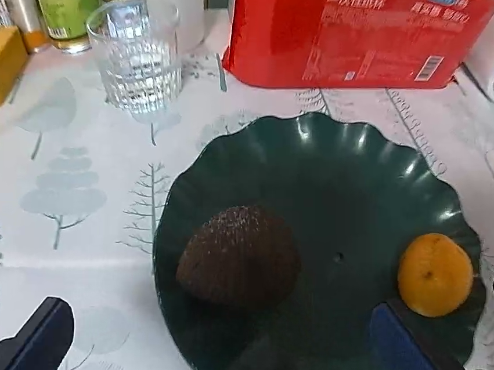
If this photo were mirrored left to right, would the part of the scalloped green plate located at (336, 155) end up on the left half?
Yes
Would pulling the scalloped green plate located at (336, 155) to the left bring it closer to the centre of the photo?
Yes
